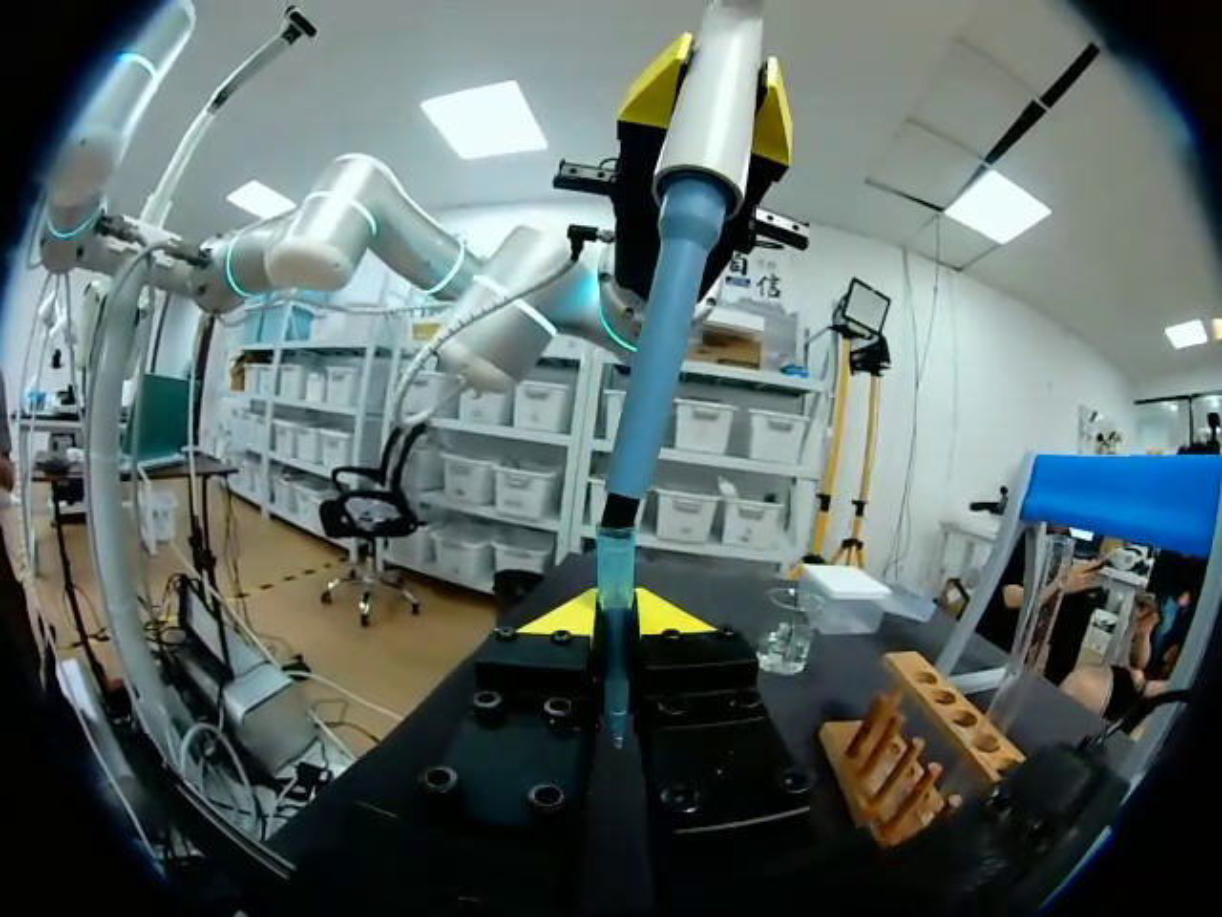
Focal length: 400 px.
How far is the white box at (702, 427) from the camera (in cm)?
183.2
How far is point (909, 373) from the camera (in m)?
2.125
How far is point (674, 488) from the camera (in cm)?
210.6
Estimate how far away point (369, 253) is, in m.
2.629
